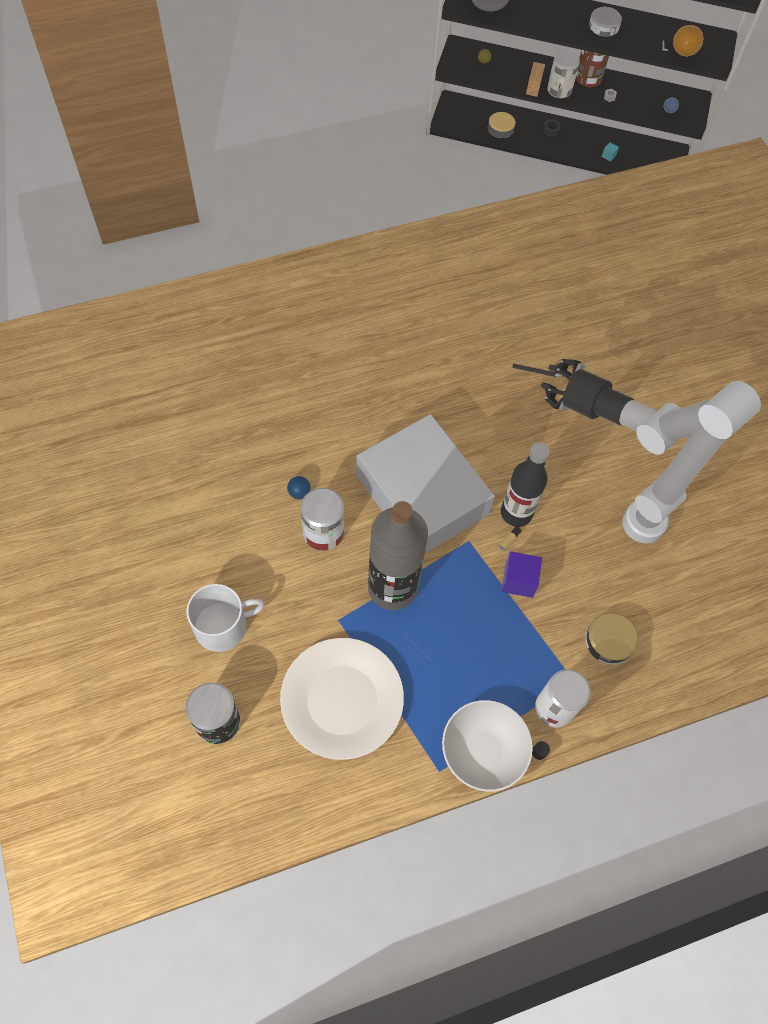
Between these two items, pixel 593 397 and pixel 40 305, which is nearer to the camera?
pixel 593 397

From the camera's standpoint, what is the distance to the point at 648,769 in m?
2.21

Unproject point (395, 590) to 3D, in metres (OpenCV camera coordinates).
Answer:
(0.019, 0.129, 1.569)

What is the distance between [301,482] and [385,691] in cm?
40.2

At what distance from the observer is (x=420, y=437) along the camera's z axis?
1717 mm

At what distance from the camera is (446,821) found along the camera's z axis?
2.15 m

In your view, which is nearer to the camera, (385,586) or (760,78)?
(385,586)

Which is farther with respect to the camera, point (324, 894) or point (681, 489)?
point (324, 894)

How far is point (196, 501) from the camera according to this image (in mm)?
1733

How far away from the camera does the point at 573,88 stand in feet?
9.38

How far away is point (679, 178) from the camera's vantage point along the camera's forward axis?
211.9 centimetres

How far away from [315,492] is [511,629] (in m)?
0.41

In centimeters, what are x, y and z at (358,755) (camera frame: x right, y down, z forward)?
(-4.1, 38.9, 152.5)

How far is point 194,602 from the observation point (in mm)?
1582

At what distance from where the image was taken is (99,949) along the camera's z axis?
200.7cm

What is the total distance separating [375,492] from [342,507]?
0.11 metres

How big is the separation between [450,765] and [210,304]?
102.6 cm

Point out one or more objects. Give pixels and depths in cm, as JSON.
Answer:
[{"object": "bottle", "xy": [396, 556], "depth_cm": 144.5}, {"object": "can", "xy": [213, 712], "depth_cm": 145.9}]
